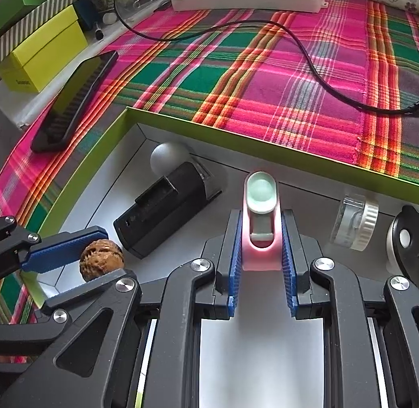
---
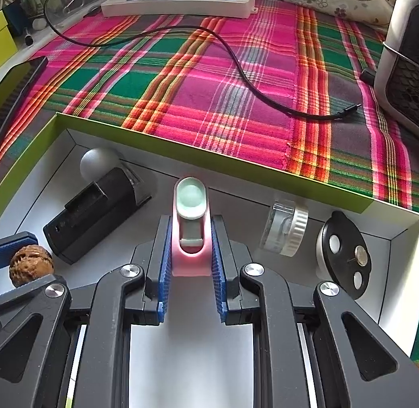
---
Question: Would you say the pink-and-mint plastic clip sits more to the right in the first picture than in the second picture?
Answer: Yes

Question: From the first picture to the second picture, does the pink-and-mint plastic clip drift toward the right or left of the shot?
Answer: Left

